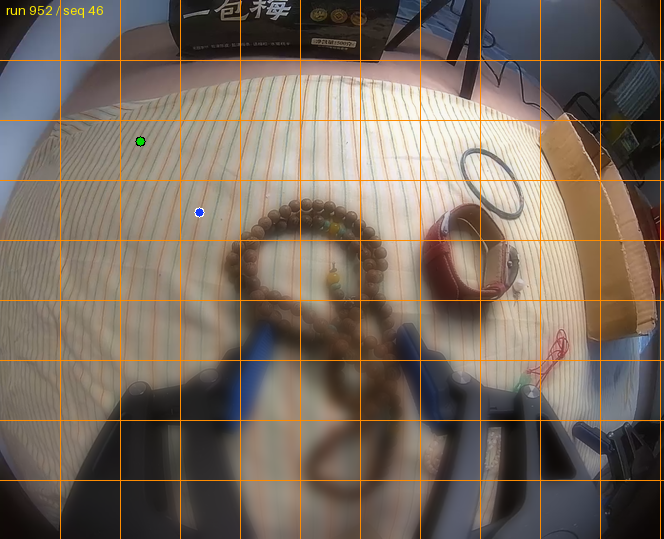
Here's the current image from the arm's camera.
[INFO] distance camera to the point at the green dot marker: 13.8 centimeters.
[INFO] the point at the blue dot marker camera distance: 12.9 centimeters.
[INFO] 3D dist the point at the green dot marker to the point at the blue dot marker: 9.8 centimeters.
